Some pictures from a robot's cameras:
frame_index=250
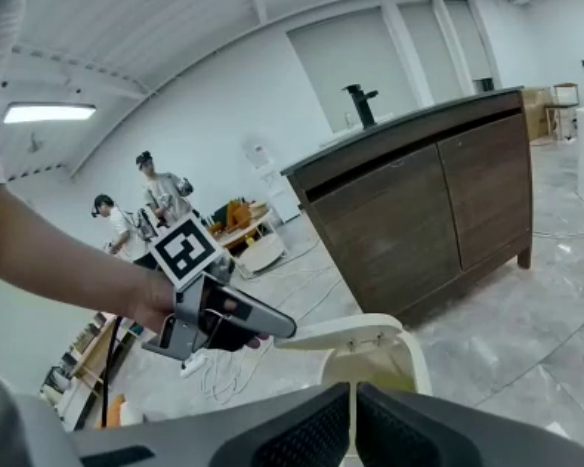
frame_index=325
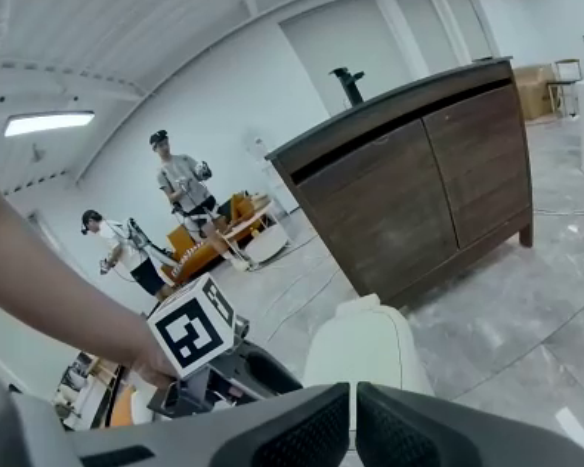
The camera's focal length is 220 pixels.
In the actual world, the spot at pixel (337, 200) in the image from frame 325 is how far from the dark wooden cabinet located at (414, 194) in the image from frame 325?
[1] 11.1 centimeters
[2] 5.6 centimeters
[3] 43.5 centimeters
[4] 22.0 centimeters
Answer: 4
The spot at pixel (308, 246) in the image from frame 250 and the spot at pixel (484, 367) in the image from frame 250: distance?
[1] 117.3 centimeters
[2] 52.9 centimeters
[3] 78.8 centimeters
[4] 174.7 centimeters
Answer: 4
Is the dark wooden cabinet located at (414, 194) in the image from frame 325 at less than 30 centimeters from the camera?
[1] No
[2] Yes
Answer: 1
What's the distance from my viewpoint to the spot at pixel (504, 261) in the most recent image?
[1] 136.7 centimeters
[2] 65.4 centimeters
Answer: 2
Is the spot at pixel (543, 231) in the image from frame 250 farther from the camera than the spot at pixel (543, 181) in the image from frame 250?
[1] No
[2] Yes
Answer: 1
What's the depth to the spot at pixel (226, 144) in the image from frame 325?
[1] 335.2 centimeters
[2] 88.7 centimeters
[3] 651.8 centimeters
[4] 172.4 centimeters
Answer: 1
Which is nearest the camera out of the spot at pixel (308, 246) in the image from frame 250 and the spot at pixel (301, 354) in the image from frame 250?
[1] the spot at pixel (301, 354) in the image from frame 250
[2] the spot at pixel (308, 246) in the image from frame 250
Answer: 1
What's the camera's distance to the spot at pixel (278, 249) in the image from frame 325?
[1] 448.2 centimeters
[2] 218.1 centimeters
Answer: 2
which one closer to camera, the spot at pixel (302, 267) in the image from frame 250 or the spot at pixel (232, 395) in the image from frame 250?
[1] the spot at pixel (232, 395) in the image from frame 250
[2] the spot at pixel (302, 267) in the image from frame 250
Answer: 1
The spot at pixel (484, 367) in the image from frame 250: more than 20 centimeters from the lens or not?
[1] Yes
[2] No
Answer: 1
